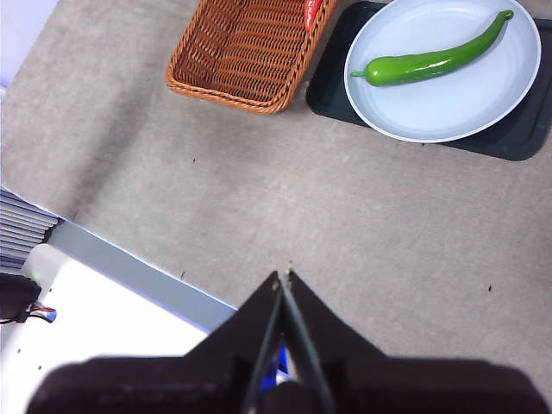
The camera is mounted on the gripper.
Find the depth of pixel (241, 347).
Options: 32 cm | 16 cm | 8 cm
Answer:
8 cm
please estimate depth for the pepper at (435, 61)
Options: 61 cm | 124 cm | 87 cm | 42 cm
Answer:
42 cm
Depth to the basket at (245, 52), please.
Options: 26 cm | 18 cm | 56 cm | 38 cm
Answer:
56 cm
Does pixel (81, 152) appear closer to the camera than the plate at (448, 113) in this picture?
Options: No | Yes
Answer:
No
